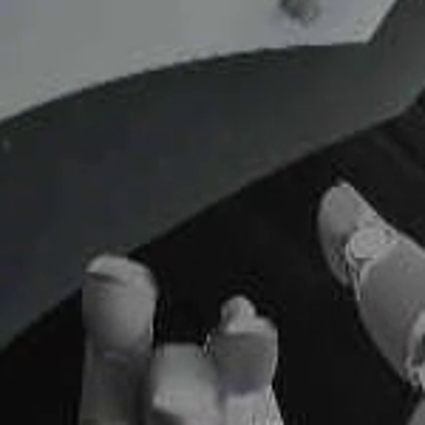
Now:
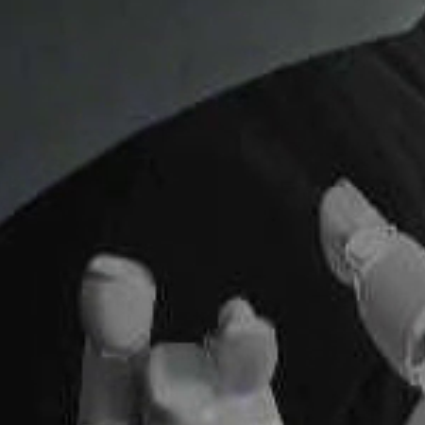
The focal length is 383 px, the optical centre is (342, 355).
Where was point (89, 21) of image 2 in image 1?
[85, 166]
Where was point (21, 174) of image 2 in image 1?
[20, 306]
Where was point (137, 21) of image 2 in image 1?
[135, 157]
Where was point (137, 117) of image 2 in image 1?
[136, 237]
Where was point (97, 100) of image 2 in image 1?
[96, 231]
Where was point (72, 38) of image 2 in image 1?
[68, 184]
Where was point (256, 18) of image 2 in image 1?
[255, 131]
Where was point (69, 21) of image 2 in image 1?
[64, 170]
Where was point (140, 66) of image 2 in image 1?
[138, 194]
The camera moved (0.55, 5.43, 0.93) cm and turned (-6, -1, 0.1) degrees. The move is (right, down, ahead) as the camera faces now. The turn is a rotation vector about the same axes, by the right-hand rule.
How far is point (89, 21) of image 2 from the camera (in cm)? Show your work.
Match in image 1: (85, 166)
Lens distortion: too large to triangulate
Estimated depth ~ 16.6 cm
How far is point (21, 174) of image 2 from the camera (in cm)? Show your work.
Match in image 1: (20, 306)
Lens distortion: too large to triangulate
Estimated depth ~ 20.4 cm
